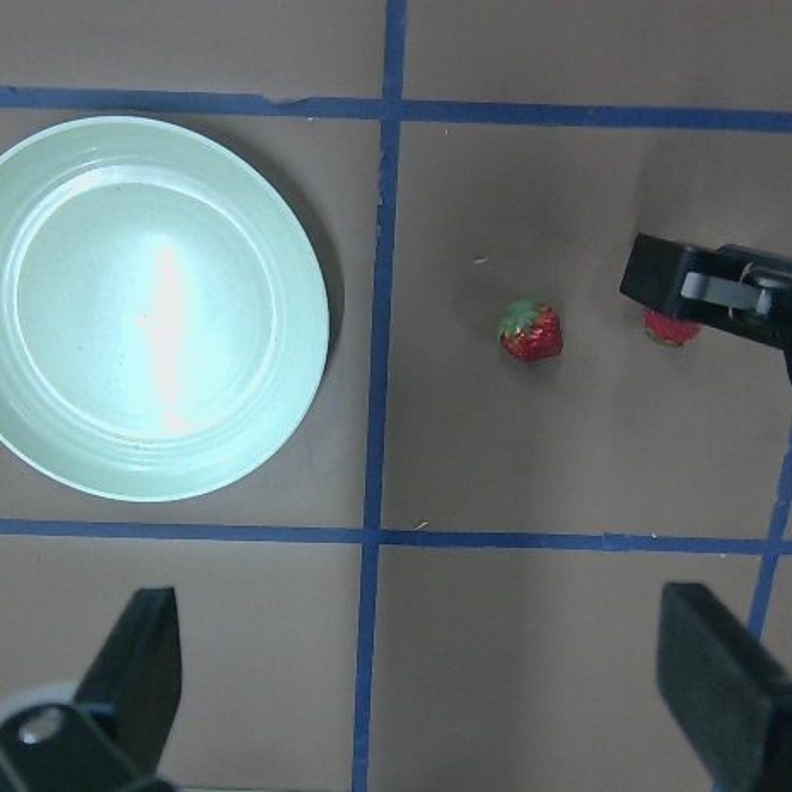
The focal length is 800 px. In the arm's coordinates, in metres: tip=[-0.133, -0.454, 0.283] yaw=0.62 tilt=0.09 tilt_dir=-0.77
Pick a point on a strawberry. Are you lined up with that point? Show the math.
Strawberry: at (529, 333)
Where the gripper would land: (384, 325)
Offset right in the picture ≈ 0.074 m
Offset up in the picture ≈ 0.000 m
Picture right, in the arm's axes = (cos(yaw), sin(yaw)) = (cos(0.62), sin(0.62)) = (0.814, 0.581)
Picture up, in the arm's axes = (-sin(yaw), cos(yaw)) = (-0.581, 0.814)
Move = offset right * picture right + offset up * picture up = 0.074 * (0.814, 0.581) + 0.000 * (-0.581, 0.814) = (0.060, 0.043) m
Target = tip + move = (-0.133, -0.454) + (0.060, 0.043) = (-0.073, -0.411) m
Length of the move = sqrt(0.060^2 + 0.043^2) = 0.074 m
Lined up (within 0.02 m)? 0.074 >= 0.02, so no
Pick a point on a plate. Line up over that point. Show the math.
Plate: at (132, 299)
Where the gripper would land: (384, 325)
Offset right in the picture ≈ -0.134 m
Offset up in the picture ≈ 0.017 m
Picture right, in the arm's axes = (cos(yaw), sin(yaw)) = (cos(0.62), sin(0.62)) = (0.814, 0.581)
Picture up, in the arm's axes = (-sin(yaw), cos(yaw)) = (-0.581, 0.814)
Move = offset right * picture right + offset up * picture up = -0.134 * (0.814, 0.581) + 0.017 * (-0.581, 0.814) = (-0.119, -0.064) m
Target = tip + move = (-0.133, -0.454) + (-0.119, -0.064) = (-0.252, -0.518) m
Length of the move = sqrt((-0.119)^2 + (-0.064)^2) = 0.135 m
Lined up before the move (within 0.02 m)? 0.135 >= 0.02, so no
